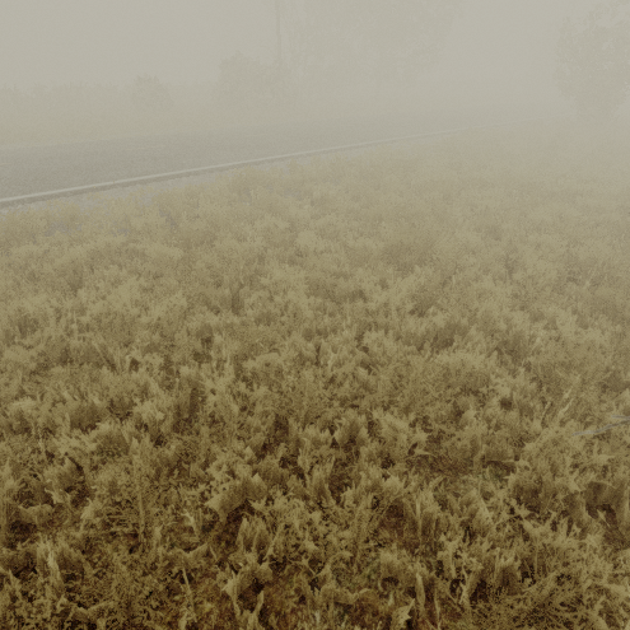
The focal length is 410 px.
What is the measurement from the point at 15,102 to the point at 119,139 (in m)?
13.5

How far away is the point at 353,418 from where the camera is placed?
406cm

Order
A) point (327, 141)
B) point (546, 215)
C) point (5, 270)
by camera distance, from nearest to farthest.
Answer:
point (5, 270)
point (546, 215)
point (327, 141)

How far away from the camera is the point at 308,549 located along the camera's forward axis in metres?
2.91

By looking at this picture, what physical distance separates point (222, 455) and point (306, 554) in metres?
1.00

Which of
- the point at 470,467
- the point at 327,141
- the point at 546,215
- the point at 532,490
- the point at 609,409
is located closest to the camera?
the point at 532,490

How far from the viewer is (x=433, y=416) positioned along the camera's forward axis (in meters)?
4.17

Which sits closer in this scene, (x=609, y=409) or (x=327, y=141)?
(x=609, y=409)

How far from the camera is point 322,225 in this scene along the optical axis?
806cm

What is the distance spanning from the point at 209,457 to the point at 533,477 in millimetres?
2733

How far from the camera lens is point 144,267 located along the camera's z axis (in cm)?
724

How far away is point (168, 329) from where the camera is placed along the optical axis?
5206 millimetres

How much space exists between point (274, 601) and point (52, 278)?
5.43 meters

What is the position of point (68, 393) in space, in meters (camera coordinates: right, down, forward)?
(-2.50, 0.78, 4.18)

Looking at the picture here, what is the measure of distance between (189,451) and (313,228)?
17.9 feet

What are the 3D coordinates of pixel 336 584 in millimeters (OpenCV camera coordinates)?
(152, 1910, 3105)

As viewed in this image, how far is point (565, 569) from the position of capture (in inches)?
107

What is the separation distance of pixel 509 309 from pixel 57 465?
5284 mm

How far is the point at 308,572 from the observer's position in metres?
3.17

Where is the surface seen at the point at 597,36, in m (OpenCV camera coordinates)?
(15.33, -15.16, 21.02)

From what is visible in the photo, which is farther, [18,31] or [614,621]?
[18,31]

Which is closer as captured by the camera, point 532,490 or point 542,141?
point 532,490

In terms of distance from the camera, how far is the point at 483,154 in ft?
44.3
